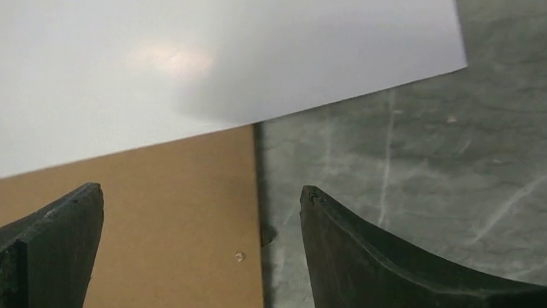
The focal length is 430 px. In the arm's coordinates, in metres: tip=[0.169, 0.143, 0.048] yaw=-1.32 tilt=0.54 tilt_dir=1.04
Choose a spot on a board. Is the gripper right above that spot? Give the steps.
Board: pixel (196, 201)
Going straight down, the gripper lands at: (238, 143)
Gap right in the image ≈ -0.019 m
Gap up in the image ≈ -0.035 m
Image right, in the arm's axes = (cos(yaw), sin(yaw)) = (cos(-1.32), sin(-1.32)) = (0.248, -0.969)
Image up, in the arm's axes = (-sin(yaw), cos(yaw)) = (0.969, 0.248)
Move = gap right × image right + gap up × image up = -0.019 × (0.248, -0.969) + (-0.035) × (0.969, 0.248) = (-0.039, 0.010) m
New position = tip + move = (0.169, 0.143) + (-0.039, 0.010) = (0.130, 0.153) m
Distance to move = √((-0.039)² + 0.010²) = 0.040 m
Lined up (within 0.02 m)? 0.040 ≥ 0.02, so no
